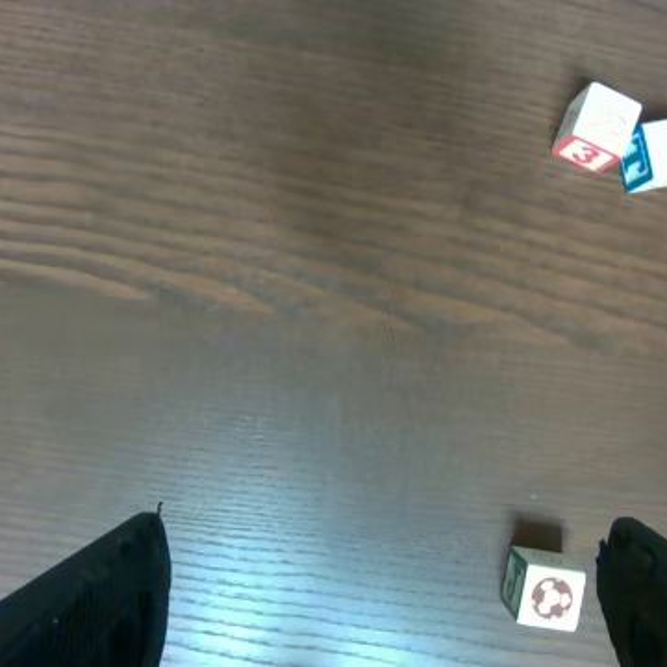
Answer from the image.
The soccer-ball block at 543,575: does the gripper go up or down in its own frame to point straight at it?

down

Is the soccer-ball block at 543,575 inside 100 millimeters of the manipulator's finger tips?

no

